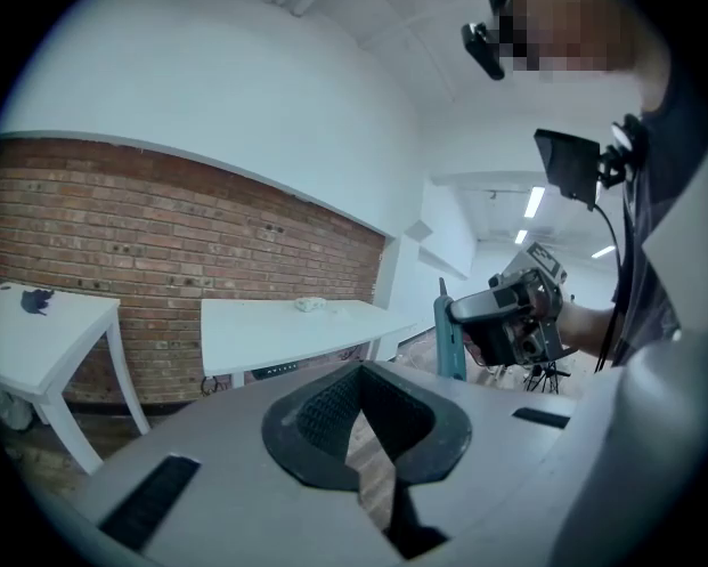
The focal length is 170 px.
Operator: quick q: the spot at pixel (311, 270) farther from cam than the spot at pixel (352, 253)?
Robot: no
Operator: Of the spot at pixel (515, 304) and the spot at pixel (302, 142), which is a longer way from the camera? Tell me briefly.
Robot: Farther: the spot at pixel (302, 142)
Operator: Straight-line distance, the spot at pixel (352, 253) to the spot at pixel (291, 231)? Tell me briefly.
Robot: Roughly 0.570 meters in a straight line.
